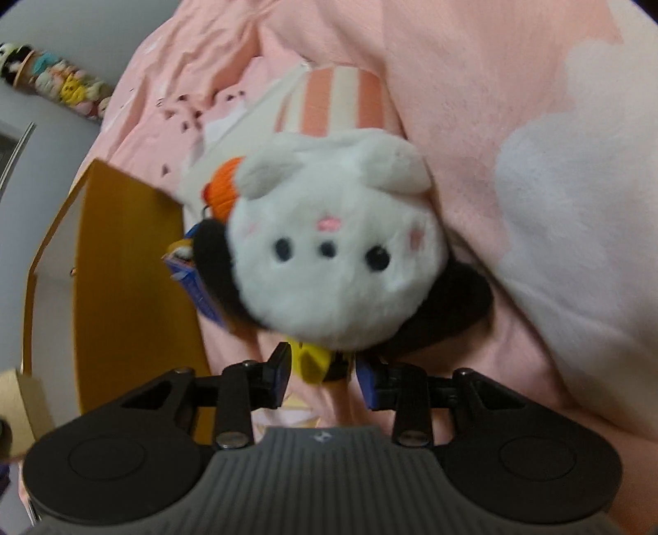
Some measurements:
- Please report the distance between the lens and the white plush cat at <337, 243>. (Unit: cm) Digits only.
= 8.4
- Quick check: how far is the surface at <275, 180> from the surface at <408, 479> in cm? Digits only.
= 8.6
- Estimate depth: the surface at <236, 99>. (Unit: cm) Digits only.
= 23.4
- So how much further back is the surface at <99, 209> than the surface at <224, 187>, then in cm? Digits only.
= 4.3
